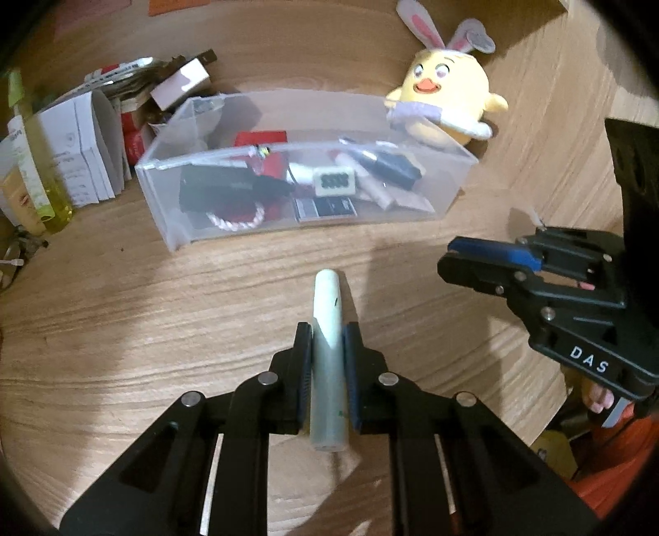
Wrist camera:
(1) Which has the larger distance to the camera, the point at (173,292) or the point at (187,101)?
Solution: point at (187,101)
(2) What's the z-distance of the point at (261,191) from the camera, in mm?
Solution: 160
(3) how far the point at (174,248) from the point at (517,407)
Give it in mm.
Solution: 284
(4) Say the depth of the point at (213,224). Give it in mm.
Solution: 171
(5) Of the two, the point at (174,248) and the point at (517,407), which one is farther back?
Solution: point at (174,248)
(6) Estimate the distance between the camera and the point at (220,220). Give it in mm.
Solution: 170
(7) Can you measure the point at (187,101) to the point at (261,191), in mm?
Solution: 167
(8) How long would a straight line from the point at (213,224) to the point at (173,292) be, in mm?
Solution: 57
